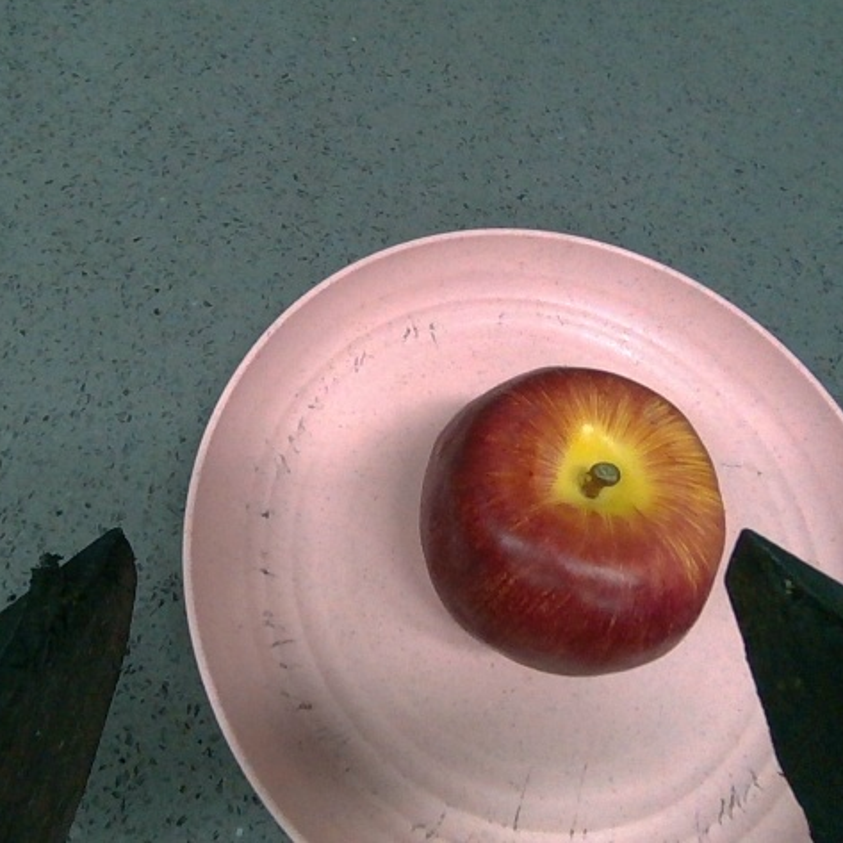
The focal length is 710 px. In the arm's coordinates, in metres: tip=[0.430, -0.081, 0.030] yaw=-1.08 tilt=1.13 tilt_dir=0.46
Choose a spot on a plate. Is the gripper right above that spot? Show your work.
Plate: at (371, 722)
Spot straight below the gripper: (351, 731)
Offset right in the picture ~ 0.006 m
Offset up in the picture ~ 0.003 m
Picture right, in the arm's axes = (cos(yaw), sin(yaw)) = (cos(-1.08), sin(-1.08)) = (0.471, -0.882)
Picture up, in the arm's axes = (-sin(yaw), cos(yaw)) = (0.882, 0.471)
Move = offset right * picture right + offset up * picture up = 0.006 * (0.471, -0.882) + 0.003 * (0.882, 0.471) = (0.005, -0.004) m
Goal = tip + move = (0.430, -0.081) + (0.005, -0.004) = (0.435, -0.085) m
Distance to move = sqrt(0.005**2 + (-0.004)**2) = 0.006 m
Lined up (within 0.02 m)? 0.006 < 0.02, so yes
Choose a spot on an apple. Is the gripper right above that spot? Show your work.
Apple: at (574, 526)
Spot straight below the gripper: (351, 731)
Offset right in the picture ~ 0.045 m
Offset up in the picture ~ 0.031 m
Picture right, in the arm's axes = (cos(yaw), sin(yaw)) = (cos(-1.08), sin(-1.08)) = (0.471, -0.882)
Picture up, in the arm's axes = (-sin(yaw), cos(yaw)) = (0.882, 0.471)
Move = offset right * picture right + offset up * picture up = 0.045 * (0.471, -0.882) + 0.031 * (0.882, 0.471) = (0.049, -0.025) m
Goal = tip + move = (0.430, -0.081) + (0.049, -0.025) = (0.479, -0.106) m
Distance to move = sqrt(0.049**2 + (-0.025)**2) = 0.055 m
Lined up (within 0.02 m)? 0.055 >= 0.02, so no
